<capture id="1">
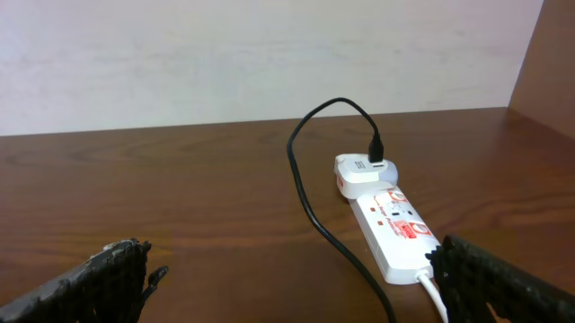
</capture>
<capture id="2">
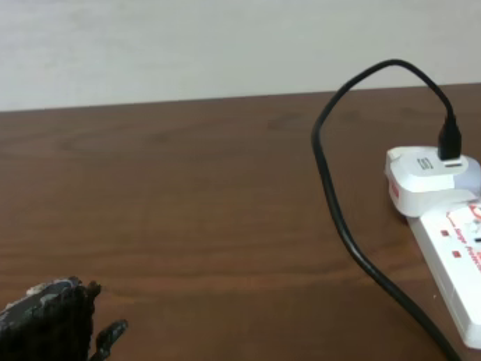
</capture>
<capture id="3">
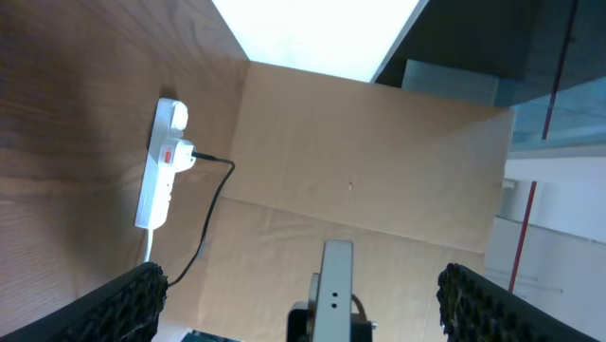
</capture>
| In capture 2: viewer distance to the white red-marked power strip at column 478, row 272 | 294 mm |
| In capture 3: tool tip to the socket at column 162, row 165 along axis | 347 mm |
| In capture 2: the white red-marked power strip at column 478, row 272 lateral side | Right |
